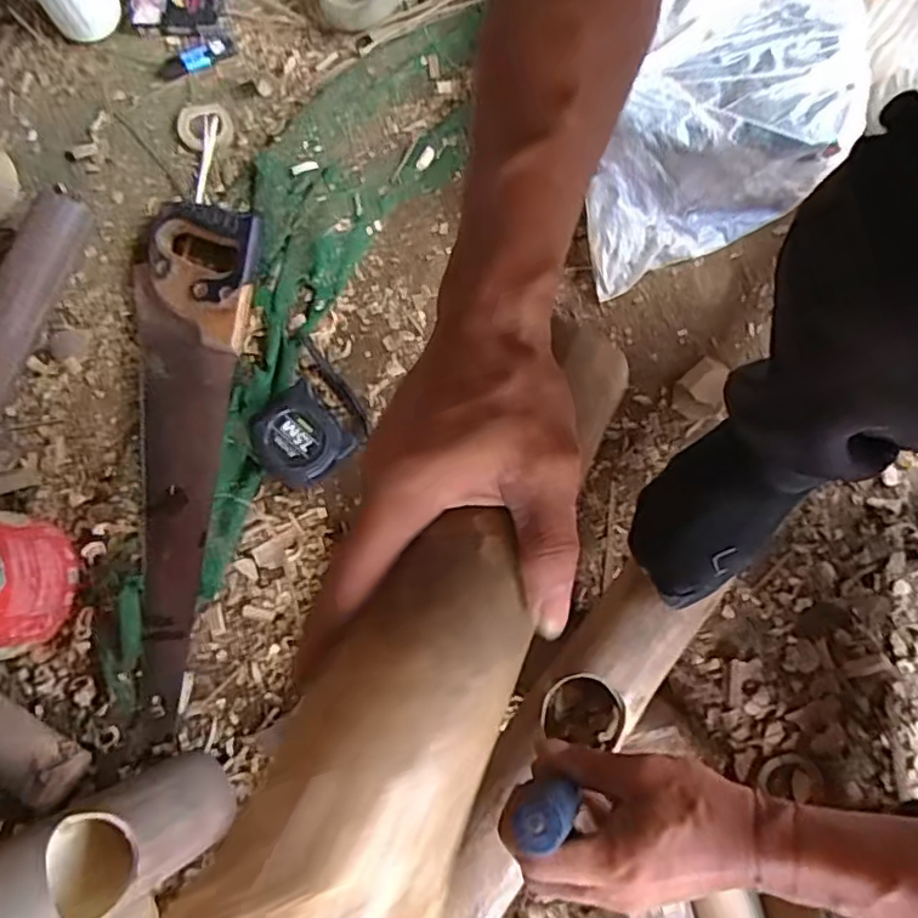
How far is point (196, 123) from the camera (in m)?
0.72
